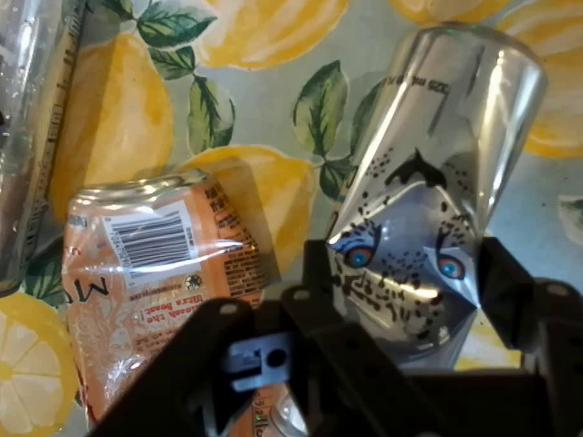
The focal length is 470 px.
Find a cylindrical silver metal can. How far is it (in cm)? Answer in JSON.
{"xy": [464, 82], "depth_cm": 14.9}
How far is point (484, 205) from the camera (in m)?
0.153
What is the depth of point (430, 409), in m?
0.075
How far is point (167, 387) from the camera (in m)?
0.090
